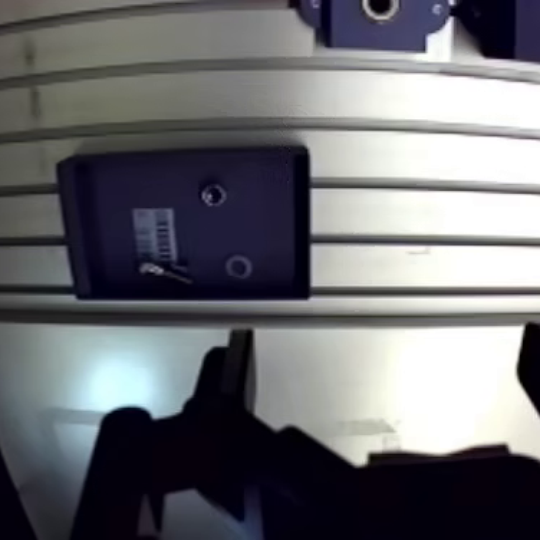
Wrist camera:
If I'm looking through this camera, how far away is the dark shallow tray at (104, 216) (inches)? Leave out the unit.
18.2
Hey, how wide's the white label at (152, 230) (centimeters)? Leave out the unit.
3.7
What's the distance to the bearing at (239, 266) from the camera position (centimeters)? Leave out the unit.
48.1
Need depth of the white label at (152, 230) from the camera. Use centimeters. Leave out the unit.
46.8
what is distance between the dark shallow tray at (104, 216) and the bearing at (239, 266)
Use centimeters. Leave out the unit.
12.8
